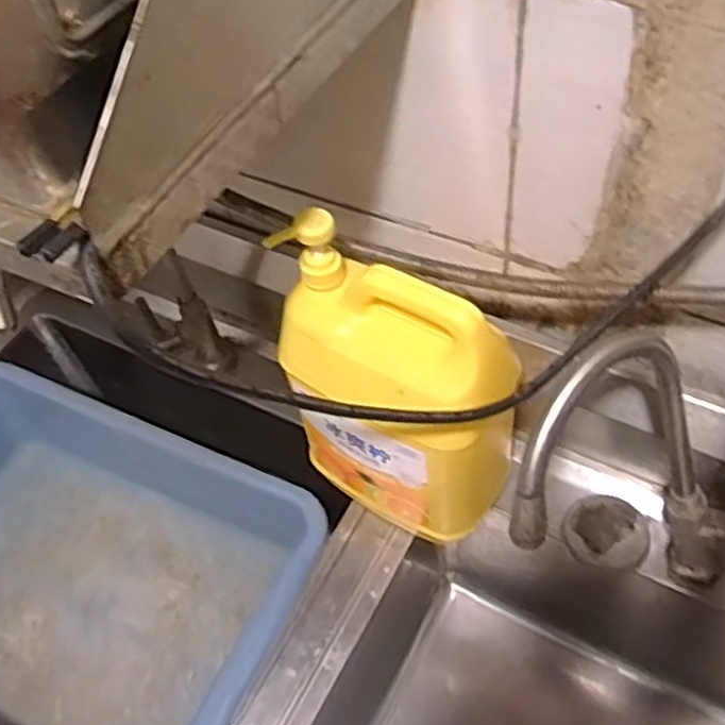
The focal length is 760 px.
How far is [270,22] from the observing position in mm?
416

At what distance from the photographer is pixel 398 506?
2.362ft

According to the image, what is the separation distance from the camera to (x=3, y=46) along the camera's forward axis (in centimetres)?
30.2

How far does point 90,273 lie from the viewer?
13.63 inches

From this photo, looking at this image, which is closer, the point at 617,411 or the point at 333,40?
the point at 333,40

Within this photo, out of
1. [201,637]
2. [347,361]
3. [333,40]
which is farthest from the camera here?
[201,637]

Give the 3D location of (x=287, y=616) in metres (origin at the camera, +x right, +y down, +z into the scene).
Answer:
(-0.070, 0.244, 0.725)

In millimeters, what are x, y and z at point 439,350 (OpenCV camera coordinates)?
(58, -8, 562)

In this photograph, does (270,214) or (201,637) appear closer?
(270,214)

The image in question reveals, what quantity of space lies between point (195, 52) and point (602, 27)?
0.992 feet

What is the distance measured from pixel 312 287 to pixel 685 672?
70.5 centimetres

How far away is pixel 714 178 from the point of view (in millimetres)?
531

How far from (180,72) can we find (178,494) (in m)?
0.697

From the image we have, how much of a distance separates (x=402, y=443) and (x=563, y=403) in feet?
0.568

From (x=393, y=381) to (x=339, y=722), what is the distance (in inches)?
19.50

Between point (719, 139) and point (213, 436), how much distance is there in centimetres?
82.5

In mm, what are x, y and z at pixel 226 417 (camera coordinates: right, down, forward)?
(-199, 84, 1140)

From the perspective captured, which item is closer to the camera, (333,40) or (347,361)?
(333,40)

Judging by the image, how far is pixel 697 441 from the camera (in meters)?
0.679

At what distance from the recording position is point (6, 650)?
0.886 m

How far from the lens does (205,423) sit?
113.6 centimetres

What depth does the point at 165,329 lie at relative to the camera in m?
0.850

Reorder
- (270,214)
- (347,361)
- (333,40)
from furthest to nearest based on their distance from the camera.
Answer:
(270,214) → (347,361) → (333,40)
